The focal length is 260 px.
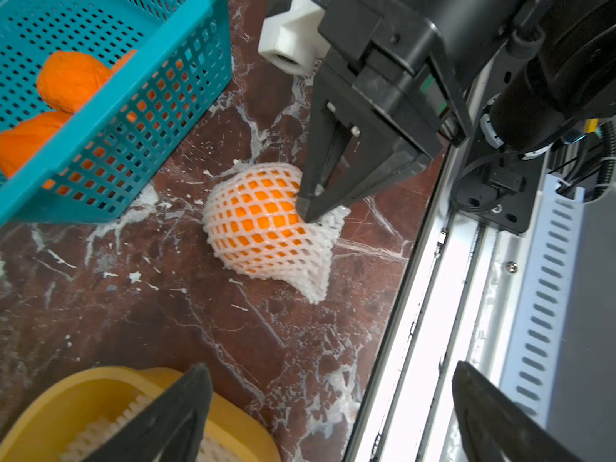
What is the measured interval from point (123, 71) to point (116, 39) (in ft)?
0.69

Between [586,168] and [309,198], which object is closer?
[309,198]

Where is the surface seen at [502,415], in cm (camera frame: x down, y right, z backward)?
(4.6, 5.1, -6.4)

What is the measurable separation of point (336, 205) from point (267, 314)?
0.406 ft

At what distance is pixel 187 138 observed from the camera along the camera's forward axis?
0.910 feet

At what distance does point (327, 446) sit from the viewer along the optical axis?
0.20 meters

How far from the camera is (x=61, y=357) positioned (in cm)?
23.1

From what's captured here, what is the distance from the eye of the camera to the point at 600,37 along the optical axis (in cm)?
12.4

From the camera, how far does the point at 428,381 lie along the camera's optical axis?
0.20 m

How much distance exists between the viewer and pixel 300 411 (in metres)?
0.20

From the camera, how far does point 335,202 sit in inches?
5.75

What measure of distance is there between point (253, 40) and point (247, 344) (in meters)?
0.31

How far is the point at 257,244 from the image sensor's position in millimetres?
174

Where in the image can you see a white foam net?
(309, 280)

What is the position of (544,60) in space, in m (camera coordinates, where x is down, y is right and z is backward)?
(-0.104, 0.155, -0.155)

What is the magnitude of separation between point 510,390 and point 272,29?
29.8 centimetres

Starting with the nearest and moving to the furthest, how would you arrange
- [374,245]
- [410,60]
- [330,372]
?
[410,60] → [330,372] → [374,245]

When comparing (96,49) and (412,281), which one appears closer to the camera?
(412,281)
